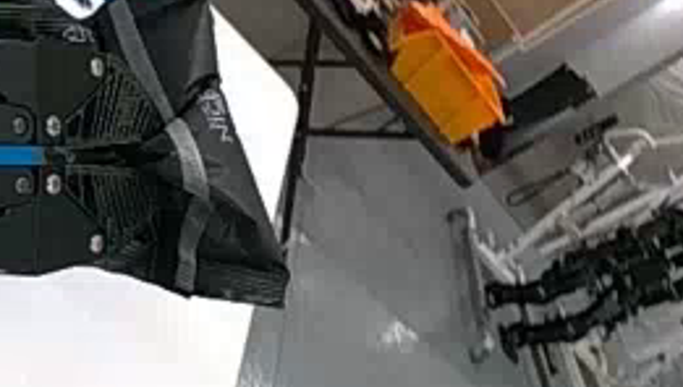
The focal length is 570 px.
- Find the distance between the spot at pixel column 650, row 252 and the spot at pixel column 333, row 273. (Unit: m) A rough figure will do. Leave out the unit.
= 1.6
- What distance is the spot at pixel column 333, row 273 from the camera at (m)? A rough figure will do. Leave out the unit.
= 2.3
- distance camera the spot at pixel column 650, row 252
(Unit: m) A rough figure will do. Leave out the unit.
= 2.7
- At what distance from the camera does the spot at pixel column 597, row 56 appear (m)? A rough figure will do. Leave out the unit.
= 4.6
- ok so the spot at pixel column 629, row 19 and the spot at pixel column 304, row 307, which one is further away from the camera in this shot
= spot at pixel column 629, row 19
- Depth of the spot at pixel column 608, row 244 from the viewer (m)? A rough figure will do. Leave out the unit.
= 2.8
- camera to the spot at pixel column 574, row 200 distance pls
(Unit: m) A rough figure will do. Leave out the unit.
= 3.4
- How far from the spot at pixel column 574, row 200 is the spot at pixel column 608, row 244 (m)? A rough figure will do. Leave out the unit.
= 0.6
